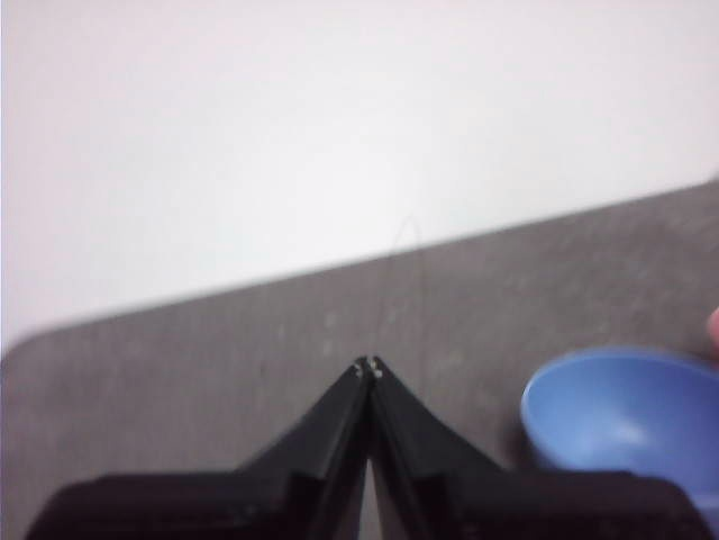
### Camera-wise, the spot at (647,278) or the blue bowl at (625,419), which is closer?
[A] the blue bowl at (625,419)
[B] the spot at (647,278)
[A]

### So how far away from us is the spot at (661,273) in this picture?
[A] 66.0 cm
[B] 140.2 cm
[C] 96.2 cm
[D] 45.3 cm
[A]

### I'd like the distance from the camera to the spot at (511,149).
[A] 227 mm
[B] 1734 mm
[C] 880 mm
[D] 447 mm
[C]

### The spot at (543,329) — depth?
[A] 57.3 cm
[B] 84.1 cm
[A]

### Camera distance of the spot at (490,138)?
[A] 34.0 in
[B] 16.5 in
[A]

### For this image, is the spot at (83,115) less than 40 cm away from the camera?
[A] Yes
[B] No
[B]

